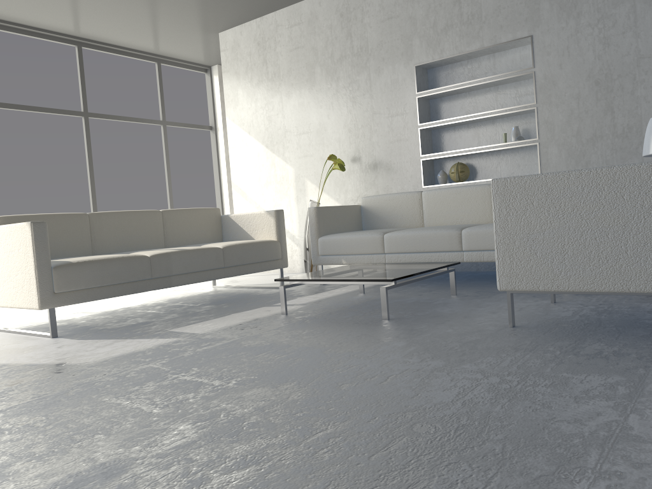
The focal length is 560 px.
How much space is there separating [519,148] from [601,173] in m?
2.47

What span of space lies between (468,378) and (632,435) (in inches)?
20.5

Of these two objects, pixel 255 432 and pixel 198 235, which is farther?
pixel 198 235

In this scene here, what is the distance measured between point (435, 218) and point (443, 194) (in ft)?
0.64

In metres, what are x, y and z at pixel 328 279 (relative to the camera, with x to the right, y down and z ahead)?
(0.01, 0.18, 2.81)

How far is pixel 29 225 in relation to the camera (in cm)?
277

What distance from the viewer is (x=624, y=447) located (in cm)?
110

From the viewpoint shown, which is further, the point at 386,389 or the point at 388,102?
the point at 388,102

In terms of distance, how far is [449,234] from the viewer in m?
3.57

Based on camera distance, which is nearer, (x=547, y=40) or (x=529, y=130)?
(x=547, y=40)

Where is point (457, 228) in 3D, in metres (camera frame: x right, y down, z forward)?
(0.84, -0.10, 3.59)

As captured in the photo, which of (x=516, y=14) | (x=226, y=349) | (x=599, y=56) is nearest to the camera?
(x=226, y=349)

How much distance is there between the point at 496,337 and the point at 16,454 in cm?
157

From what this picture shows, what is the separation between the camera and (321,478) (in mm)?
1063

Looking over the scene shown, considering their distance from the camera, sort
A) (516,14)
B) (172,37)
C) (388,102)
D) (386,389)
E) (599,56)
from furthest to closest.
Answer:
1. (172,37)
2. (388,102)
3. (516,14)
4. (599,56)
5. (386,389)

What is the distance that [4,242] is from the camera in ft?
9.67

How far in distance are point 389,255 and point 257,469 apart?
9.27 ft

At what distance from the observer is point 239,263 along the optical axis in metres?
3.84

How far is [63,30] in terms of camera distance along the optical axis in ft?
17.8

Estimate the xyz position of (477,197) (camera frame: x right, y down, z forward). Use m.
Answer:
(1.09, -0.34, 4.07)

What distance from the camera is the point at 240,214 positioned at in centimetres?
442

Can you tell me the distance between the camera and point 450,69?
459 cm

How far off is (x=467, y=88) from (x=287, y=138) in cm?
179
